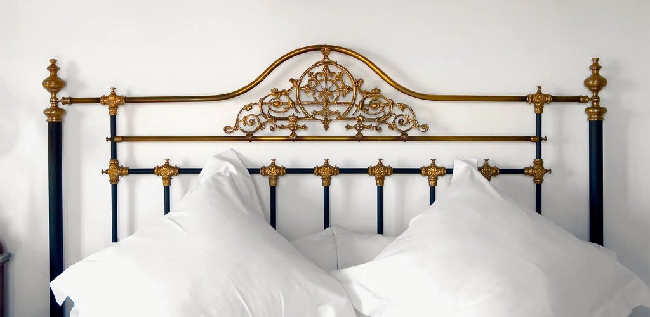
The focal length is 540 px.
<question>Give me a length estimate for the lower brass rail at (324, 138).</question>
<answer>about 1.26 metres</answer>
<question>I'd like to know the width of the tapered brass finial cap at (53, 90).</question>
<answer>about 0.06 metres</answer>
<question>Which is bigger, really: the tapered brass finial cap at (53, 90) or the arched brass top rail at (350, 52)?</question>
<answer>the arched brass top rail</answer>
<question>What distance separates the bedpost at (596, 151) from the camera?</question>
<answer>about 1.56 metres</answer>
